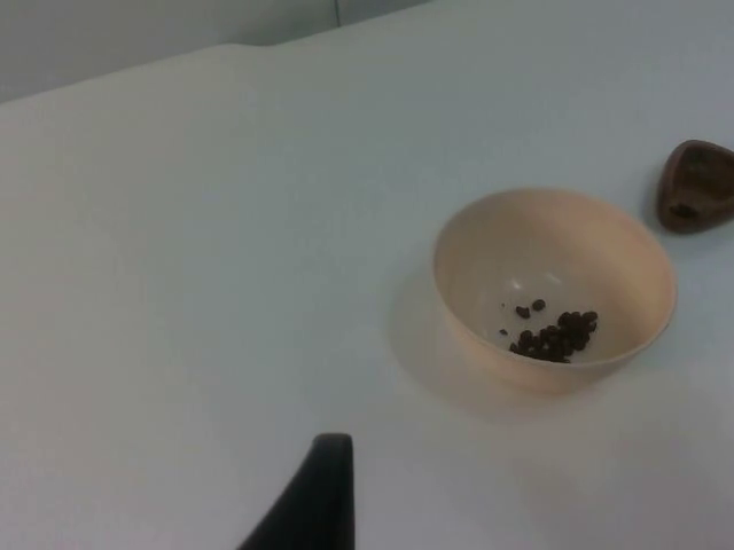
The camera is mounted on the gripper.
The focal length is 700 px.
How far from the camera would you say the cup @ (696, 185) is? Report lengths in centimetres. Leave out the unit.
55.6

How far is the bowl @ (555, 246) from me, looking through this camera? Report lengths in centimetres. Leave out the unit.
49.0

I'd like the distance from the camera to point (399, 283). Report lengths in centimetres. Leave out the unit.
51.3

